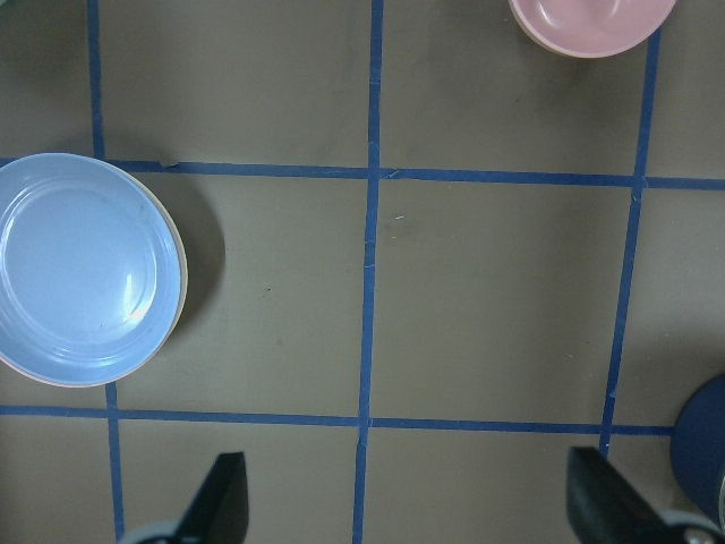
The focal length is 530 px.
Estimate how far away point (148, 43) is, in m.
0.453
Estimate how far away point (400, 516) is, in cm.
53.6
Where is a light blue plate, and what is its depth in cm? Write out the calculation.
Location: (94, 263)
Endpoints: (92, 159), (92, 384)
Span in pixels = 384 - 159 = 225 px
True span ≈ 19.7 cm
Depth = focal length * true span / span in pixels = 530 * 19.7 / 225 = 46.4 cm
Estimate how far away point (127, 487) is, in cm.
53.3
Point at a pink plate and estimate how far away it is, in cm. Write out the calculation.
Location: (590, 28)
Endpoints: (523, 28), (656, 28)
Span in pixels = 656 - 523 = 133 px
True span ≈ 10.3 cm
Depth = focal length * true span / span in pixels = 530 * 10.3 / 133 = 41.0 cm
